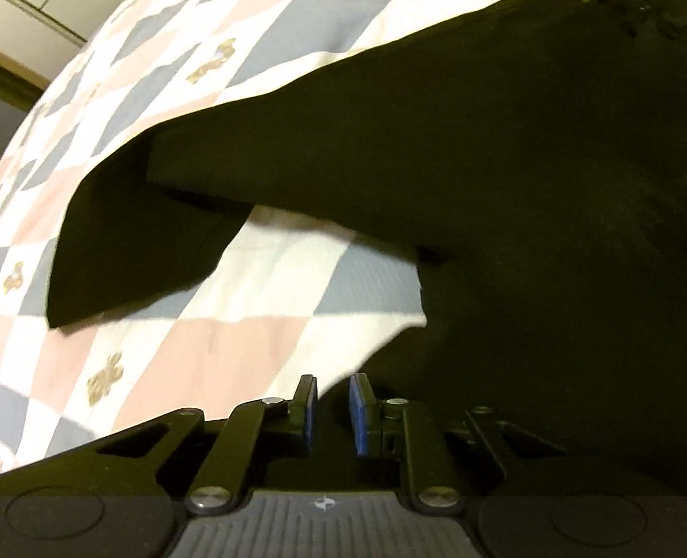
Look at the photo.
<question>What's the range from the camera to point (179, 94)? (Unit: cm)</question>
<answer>The camera is 35.2 cm from point (179, 94).</answer>
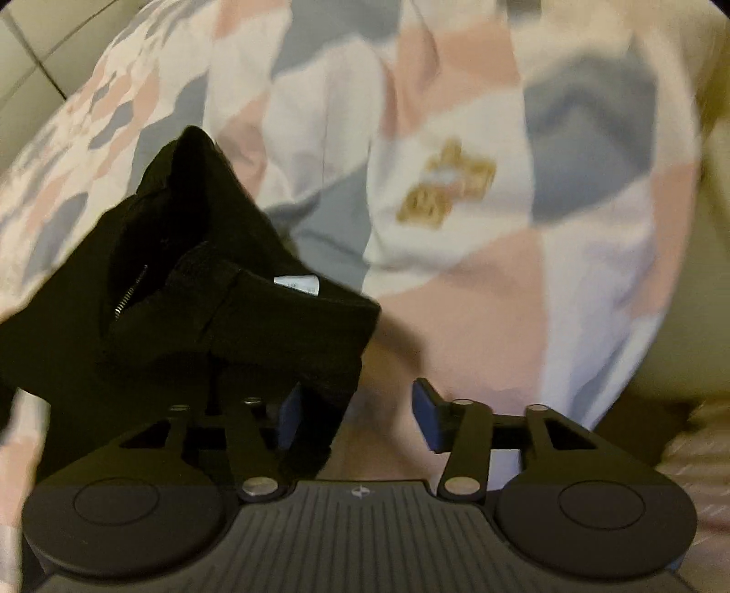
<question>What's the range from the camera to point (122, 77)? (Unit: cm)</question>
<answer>The camera is 46.1 cm from point (122, 77).</answer>
